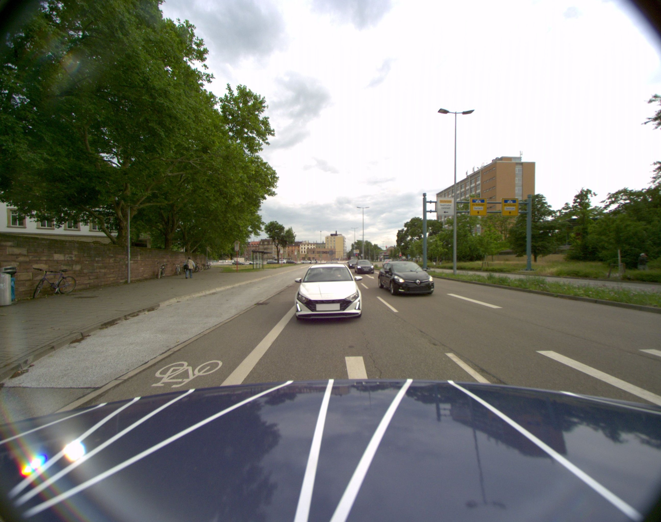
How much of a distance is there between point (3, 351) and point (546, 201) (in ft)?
164

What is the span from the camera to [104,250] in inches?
468

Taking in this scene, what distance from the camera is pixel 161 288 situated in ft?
39.9

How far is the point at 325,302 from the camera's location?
18.2 feet

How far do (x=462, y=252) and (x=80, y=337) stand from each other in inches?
2389

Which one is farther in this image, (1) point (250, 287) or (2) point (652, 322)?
(1) point (250, 287)

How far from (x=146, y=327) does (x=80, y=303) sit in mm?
4430

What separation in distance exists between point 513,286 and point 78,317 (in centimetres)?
1646

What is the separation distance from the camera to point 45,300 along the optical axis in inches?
338

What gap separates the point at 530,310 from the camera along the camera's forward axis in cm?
699

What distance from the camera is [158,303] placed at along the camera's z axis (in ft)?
27.9

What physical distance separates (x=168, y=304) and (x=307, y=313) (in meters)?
6.14

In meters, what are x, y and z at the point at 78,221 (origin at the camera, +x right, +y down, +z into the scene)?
(-25.01, -4.19, 22.88)

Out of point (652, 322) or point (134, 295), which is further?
point (134, 295)

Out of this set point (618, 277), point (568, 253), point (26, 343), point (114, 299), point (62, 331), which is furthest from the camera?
point (568, 253)

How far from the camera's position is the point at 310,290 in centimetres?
622

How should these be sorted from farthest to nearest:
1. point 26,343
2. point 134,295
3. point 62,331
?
1. point 134,295
2. point 62,331
3. point 26,343

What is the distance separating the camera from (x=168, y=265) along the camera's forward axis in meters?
19.2

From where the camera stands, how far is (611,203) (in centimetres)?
2933

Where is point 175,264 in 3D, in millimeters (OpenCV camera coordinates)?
(-13956, 57, 20701)

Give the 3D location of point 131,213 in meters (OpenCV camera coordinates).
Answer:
(-13.03, -3.23, 15.07)

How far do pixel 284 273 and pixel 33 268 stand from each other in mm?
19988

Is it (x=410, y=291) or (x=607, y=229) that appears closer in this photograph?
(x=410, y=291)
